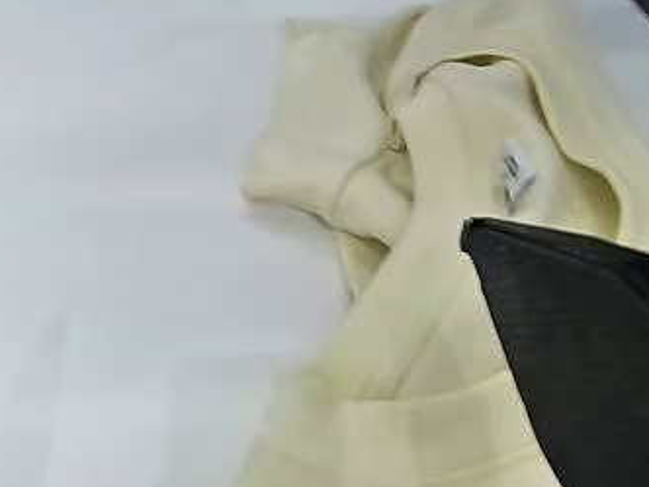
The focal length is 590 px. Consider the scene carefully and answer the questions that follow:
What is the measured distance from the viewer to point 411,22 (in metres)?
0.303

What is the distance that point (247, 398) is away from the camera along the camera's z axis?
0.169 m

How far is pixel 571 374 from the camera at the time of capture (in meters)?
0.081

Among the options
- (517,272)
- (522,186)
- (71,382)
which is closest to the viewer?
(517,272)

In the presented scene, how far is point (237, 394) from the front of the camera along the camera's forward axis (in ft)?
0.555

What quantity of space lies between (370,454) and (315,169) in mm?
103

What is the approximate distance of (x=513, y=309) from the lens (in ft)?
0.311

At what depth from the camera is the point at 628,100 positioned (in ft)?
0.925

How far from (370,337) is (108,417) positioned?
0.080 metres

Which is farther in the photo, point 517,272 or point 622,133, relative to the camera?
point 622,133

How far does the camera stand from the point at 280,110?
251mm

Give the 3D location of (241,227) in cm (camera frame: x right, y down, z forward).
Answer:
(-3.0, -0.6, 21.0)

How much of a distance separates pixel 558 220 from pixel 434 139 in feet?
0.164

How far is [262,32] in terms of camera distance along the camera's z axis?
298 mm

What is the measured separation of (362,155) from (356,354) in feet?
0.267

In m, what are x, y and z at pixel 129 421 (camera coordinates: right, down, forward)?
(-0.054, 0.050, 0.160)

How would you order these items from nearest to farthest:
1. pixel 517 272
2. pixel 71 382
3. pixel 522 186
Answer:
pixel 517 272 → pixel 71 382 → pixel 522 186

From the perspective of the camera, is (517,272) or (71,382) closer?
(517,272)

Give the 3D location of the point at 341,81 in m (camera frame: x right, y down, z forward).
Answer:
(0.007, -0.072, 0.264)

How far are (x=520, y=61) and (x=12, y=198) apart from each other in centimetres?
21.6

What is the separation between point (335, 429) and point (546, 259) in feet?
0.321

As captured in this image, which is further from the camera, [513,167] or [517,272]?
[513,167]

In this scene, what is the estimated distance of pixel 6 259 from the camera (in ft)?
0.626
